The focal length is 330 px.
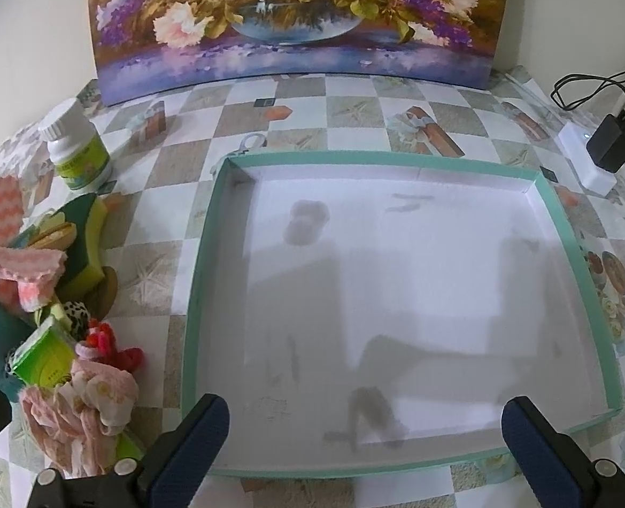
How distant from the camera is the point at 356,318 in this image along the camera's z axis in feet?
0.692

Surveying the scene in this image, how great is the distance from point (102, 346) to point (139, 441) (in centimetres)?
6.5

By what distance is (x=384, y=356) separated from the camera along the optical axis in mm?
196

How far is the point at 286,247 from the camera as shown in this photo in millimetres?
244

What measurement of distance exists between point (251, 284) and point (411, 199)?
0.148m

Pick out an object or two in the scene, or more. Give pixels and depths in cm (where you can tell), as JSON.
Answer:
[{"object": "flower painting", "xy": [304, 5]}, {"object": "black adapter", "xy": [603, 149], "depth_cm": 26.3}]

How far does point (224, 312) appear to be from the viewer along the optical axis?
0.713 feet

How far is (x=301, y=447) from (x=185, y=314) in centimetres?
12.1

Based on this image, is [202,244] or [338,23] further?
[338,23]

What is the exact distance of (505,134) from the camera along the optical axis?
0.332 m

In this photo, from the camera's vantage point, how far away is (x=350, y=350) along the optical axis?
0.654ft

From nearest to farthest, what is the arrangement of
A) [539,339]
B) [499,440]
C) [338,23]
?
[499,440] → [539,339] → [338,23]

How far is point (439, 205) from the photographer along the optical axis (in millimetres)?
264

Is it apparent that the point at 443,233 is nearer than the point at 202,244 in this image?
No

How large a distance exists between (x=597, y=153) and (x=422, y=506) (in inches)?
16.56

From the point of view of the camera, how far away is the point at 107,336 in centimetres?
17.0

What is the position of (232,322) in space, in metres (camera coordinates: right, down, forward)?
(-0.054, 0.045, 0.213)

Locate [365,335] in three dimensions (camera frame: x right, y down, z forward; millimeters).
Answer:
(34, 52, 204)
